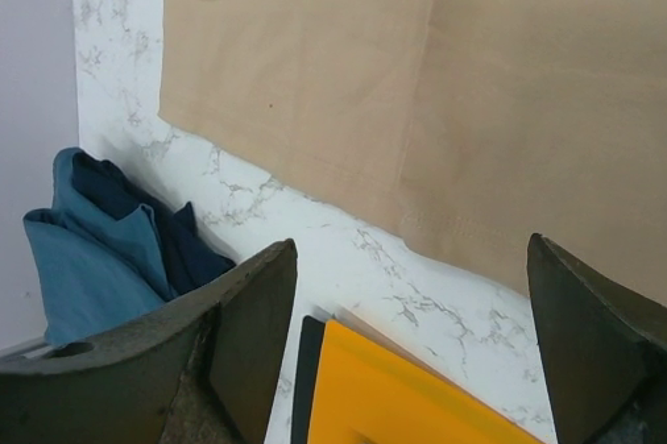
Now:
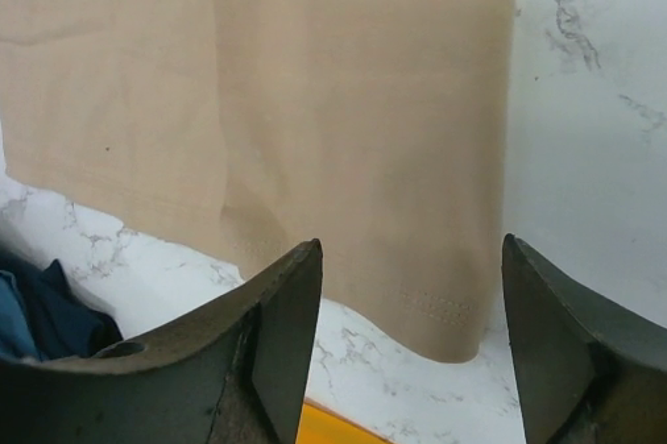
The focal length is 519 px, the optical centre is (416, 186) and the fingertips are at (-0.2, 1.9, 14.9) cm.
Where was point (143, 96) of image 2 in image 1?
[321, 61]
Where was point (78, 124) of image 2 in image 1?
[244, 79]
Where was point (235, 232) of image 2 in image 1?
[411, 202]
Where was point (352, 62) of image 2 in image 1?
[569, 56]
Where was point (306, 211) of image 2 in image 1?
[483, 193]
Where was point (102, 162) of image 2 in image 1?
[262, 117]
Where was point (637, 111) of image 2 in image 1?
out of view
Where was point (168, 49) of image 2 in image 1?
[360, 19]
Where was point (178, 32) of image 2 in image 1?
[376, 5]
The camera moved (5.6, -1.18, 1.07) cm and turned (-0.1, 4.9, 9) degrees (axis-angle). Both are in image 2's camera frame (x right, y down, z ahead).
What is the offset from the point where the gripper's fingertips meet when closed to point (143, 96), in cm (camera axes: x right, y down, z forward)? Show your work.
Same point in image 1: (321, 61)
Lens distortion: small
Without the rotation = (321, 61) rotated by (0.1, -4.9, -9) degrees = (255, 78)
Disparity in x = 255 - 143 = 112 px
Pixels from centre = 255 - 416 = -161 px
Depth = (focal length * move right - pixels from centre * move ahead) / disparity = (519 * 5.6 - (-161) * 1.07) / 112 = (2906.4 - (-172.27)) / 112 = 3078.67 / 112 = 27.5 cm
Right of the camera = (x - centre x) * depth / focal length = (143 - 416) * 27.5 / 519 = -14.5 cm
Down from the camera = (y - centre y) * depth / focal length = (96 - 186) * 27.5 / 519 = -4.8 cm
Offset = (right, down, depth) - fingertips = (-14.5, -4.8, 27.5) - (-0.2, 1.9, 14.9) = (-14.3, -6.7, 12.6) cm
Would the fingertips close on that exact spot? no
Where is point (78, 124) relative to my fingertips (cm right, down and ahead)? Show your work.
Same point in image 1: (244, 79)
Lens distortion: small
Without the rotation = (244, 79) rotated by (0.1, -4.9, -9) degrees = (178, 107)
Disparity in x = 178 - 78 = 100 px
Pixels from centre = 178 - 416 = -238 px
Depth = (focal length * move right - pixels from centre * move ahead) / disparity = (519 * 5.6 - (-238) * 1.07) / 100 = (2906.4 - (-254.66)) / 100 = 3161.06 / 100 = 31.6 cm
Right of the camera ≈ -20.9 cm
Down from the camera ≈ -3.8 cm
Offset = (right, down, depth) - fingertips = (-20.9, -3.8, 31.6) - (-0.2, 1.9, 14.9) = (-20.7, -5.7, 16.7) cm
Would the fingertips close on that exact spot? no
